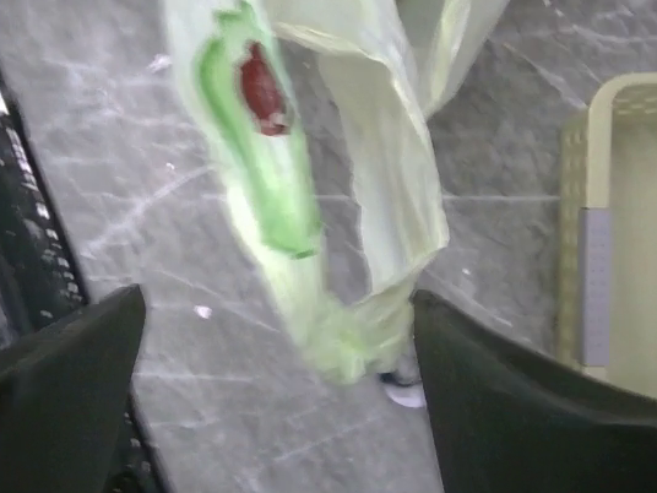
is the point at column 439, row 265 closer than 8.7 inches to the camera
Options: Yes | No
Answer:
No
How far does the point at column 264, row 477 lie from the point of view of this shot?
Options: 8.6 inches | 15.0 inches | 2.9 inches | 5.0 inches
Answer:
15.0 inches
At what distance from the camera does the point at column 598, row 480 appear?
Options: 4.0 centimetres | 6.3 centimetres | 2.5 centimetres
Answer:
6.3 centimetres
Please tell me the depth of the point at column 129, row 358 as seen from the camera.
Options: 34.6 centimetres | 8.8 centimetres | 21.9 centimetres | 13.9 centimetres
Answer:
13.9 centimetres
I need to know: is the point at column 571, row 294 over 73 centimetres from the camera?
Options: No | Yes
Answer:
No
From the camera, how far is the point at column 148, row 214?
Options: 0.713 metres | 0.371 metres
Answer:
0.371 metres
